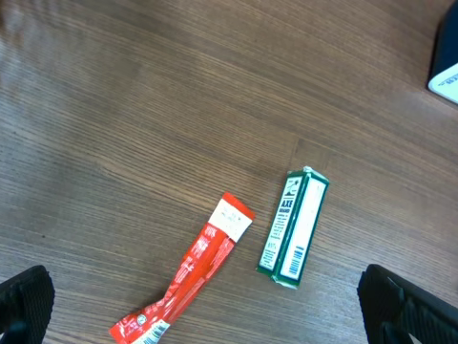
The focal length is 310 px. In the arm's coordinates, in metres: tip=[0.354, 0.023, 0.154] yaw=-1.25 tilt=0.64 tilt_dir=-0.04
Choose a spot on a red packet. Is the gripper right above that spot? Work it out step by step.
Red packet: at (142, 326)
Spot straight below the gripper: (153, 240)
Gap right in the picture ≈ -0.007 m
Gap up in the picture ≈ -0.065 m
Picture right, in the arm's axes = (cos(yaw), sin(yaw)) = (cos(-1.25), sin(-1.25)) = (0.315, -0.949)
Picture up, in the arm's axes = (-sin(yaw), cos(yaw)) = (0.949, 0.315)
Move = gap right × picture right + gap up × picture up = -0.007 × (0.315, -0.949) + (-0.065) × (0.949, 0.315) = (-0.064, -0.014) m
Target = tip + move = (0.354, 0.023) + (-0.064, -0.014) = (0.290, 0.009) m
Distance to move = √((-0.064)² + (-0.014)²) = 0.066 m
Lined up (within 0.02 m)? 0.066 ≥ 0.02, so no
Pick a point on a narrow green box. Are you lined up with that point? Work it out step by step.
Narrow green box: at (303, 194)
Spot straight below the gripper: (153, 240)
Gap right in the picture ≈ 0.122 m
Gap up in the picture ≈ 0.040 m
Picture right, in the arm's axes = (cos(yaw), sin(yaw)) = (cos(-1.25), sin(-1.25)) = (0.315, -0.949)
Picture up, in the arm's axes = (-sin(yaw), cos(yaw)) = (0.949, 0.315)
Move = gap right × picture right + gap up × picture up = 0.122 × (0.315, -0.949) + 0.040 × (0.949, 0.315) = (0.076, -0.103) m
Target = tip + move = (0.354, 0.023) + (0.076, -0.103) = (0.430, -0.080) m
Distance to move = √(0.076² + (-0.103)²) = 0.128 m
Lined up (within 0.02 m)? 0.128 ≥ 0.02, so no
